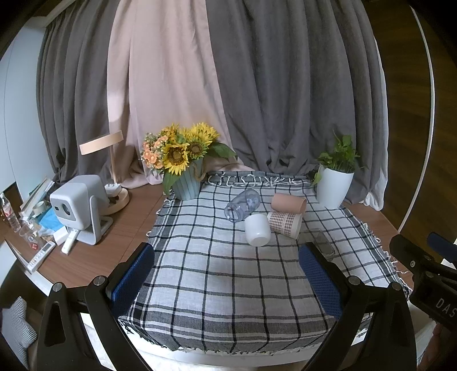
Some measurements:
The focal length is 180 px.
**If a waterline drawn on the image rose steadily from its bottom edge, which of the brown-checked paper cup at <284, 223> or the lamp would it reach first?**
The brown-checked paper cup.

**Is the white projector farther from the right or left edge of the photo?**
Right.

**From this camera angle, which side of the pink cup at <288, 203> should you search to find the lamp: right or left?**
Left.

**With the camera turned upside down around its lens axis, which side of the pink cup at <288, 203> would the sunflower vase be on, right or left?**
Right.

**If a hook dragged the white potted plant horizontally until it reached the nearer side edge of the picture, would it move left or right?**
Right.

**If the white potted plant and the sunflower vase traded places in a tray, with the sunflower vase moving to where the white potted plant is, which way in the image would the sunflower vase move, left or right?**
Right.

